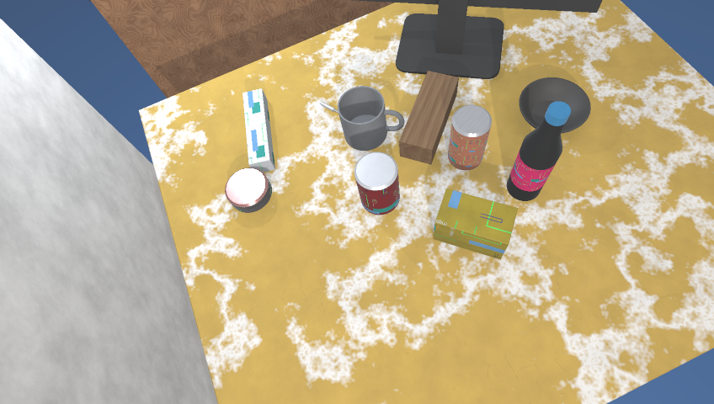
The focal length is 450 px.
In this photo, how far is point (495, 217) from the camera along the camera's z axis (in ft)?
2.384

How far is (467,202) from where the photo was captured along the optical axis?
2.440 ft

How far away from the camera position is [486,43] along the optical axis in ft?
3.181

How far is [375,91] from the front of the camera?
85.1cm

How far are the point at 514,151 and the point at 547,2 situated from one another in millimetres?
281

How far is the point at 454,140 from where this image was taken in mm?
787

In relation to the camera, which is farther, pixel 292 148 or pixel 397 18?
pixel 397 18

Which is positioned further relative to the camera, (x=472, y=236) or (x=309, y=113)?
(x=309, y=113)

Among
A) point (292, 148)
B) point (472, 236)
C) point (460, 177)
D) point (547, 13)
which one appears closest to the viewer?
point (472, 236)

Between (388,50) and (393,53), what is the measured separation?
1.4 centimetres

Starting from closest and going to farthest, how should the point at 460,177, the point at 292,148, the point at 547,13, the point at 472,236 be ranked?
the point at 472,236, the point at 460,177, the point at 292,148, the point at 547,13

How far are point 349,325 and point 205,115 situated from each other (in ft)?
1.837

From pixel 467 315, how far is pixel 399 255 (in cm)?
15.2

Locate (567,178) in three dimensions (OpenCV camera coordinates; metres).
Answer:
(0.385, -0.042, 0.824)

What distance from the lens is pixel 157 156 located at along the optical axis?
0.955 m

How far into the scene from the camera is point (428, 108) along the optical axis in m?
0.861

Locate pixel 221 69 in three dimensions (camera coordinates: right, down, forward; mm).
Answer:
(-423, -412, 1397)

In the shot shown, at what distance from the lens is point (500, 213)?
0.729 meters

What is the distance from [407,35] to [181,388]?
2.777 feet

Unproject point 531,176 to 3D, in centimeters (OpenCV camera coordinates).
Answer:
(28.5, -4.2, 73.4)

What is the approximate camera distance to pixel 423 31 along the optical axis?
1005mm

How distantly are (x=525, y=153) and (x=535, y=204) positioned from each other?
0.147 metres
